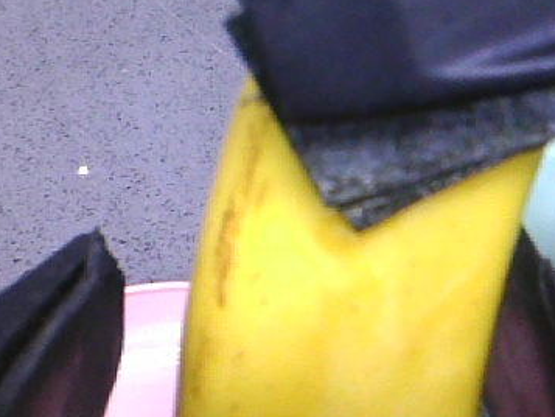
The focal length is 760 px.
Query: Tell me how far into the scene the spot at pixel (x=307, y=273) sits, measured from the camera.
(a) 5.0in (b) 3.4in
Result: (b) 3.4in
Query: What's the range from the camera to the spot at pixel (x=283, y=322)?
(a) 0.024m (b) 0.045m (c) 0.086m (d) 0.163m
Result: (c) 0.086m
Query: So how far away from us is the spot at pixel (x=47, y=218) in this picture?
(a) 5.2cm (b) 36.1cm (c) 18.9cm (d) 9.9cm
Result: (b) 36.1cm
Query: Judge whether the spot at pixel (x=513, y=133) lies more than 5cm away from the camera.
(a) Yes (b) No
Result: (a) Yes
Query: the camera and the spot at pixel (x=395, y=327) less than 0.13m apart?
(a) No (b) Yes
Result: (b) Yes
